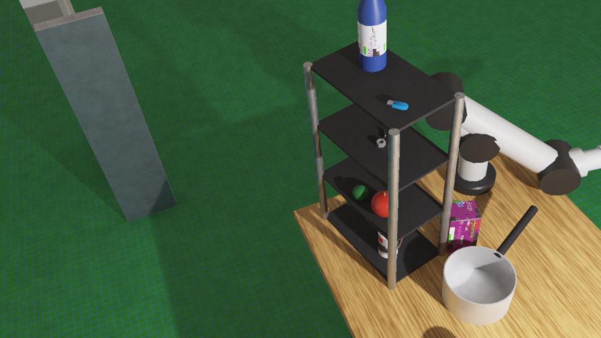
How far away does the ball @ x=360, y=192 sit from the point where this was shot? I need it in m. Format: JSON

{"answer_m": 1.45}

How far away does the pot @ x=482, y=279 sit from the point where this was shot? I need it in m. Format: JSON

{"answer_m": 1.49}

How far away does the box @ x=463, y=225 sit from the point where this was shot? I need it in m. Format: JSON

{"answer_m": 1.48}

